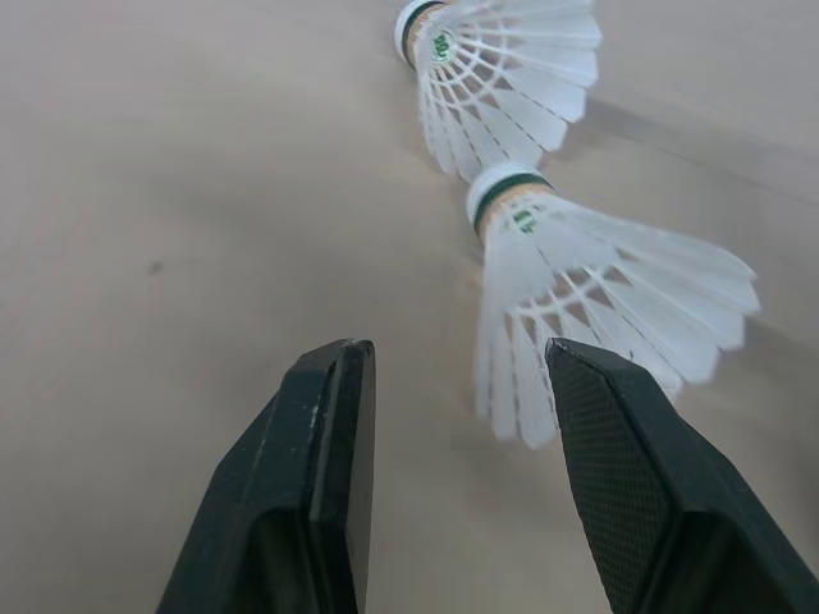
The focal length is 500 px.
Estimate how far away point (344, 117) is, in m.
0.195
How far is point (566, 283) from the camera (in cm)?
14.8
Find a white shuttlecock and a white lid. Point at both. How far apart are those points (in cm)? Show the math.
White shuttlecock: pixel (507, 69), depth: about 19.0 cm
White lid: pixel (502, 172), depth: about 14.5 cm
Gap across the image: about 5.3 cm
Depth gap = 19.0 - 14.5 = 4.5 cm
Straight-line distance = sqrt(gap across the image^2 + depth gap^2) = sqrt(5.3^2 + 4.5^2) = 7.0 cm
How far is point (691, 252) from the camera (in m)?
0.138
